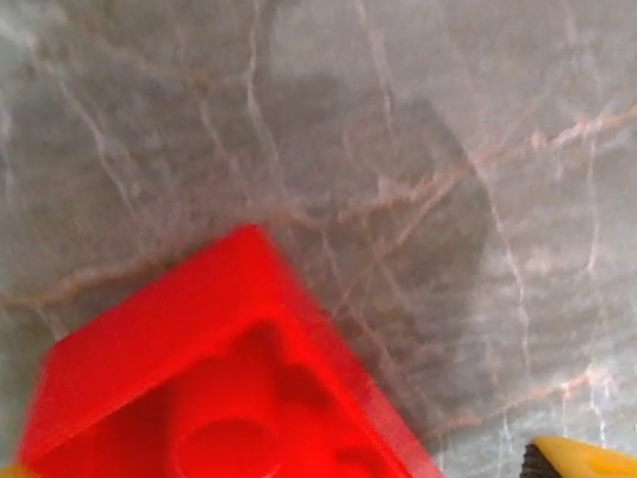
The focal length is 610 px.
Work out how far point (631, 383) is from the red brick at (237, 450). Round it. I'd say 8 cm.
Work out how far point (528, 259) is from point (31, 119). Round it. I'd say 7 cm.
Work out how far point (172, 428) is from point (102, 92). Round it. I'd say 4 cm.
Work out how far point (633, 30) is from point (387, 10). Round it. I'd say 3 cm.
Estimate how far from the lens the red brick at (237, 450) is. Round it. 6 cm or so.
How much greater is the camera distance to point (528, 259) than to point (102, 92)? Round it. Point (528, 259) is farther by 2 cm.
